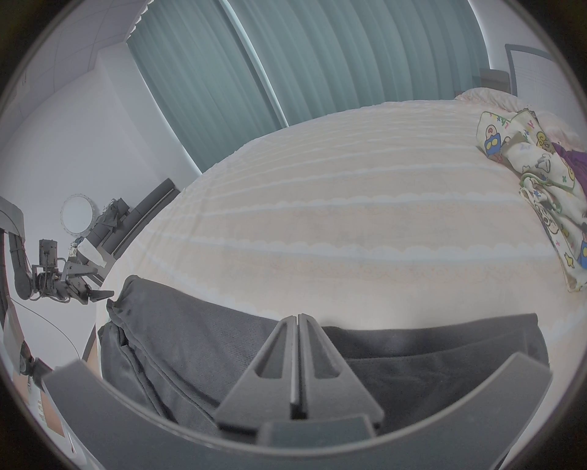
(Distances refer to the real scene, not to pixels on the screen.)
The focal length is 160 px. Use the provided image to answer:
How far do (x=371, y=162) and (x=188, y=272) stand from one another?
345 millimetres

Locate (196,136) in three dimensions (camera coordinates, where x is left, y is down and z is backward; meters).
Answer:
(1.210, -1.241, -1.600)

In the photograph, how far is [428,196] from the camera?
0.142m

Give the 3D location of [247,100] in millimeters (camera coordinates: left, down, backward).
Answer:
(447, -1312, -1223)

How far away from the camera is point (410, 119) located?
0.346 m

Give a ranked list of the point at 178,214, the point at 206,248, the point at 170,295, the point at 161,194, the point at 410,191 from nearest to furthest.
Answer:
the point at 410,191
the point at 170,295
the point at 206,248
the point at 178,214
the point at 161,194

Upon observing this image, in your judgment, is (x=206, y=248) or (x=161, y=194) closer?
(x=206, y=248)

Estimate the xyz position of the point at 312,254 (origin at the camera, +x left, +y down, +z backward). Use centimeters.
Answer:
(-2.0, 1.8, -15.4)

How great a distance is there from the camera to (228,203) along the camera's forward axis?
0.335 metres

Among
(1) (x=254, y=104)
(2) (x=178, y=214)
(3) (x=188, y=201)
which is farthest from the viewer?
(1) (x=254, y=104)

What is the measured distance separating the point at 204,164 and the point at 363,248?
246.9 cm

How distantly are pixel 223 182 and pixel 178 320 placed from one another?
0.452 m

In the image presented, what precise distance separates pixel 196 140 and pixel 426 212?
7.788 ft

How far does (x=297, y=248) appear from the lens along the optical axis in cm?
16.7

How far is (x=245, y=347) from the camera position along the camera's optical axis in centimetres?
10.6

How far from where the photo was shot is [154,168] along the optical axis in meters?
1.579

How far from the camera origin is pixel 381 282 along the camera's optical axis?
4.30 inches

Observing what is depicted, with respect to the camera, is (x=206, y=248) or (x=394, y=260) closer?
(x=394, y=260)

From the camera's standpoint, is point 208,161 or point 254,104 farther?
point 208,161

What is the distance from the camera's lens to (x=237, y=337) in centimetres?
11.4

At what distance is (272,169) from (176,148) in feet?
7.455

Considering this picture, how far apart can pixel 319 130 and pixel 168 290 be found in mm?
682

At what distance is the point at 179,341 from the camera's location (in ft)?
0.414
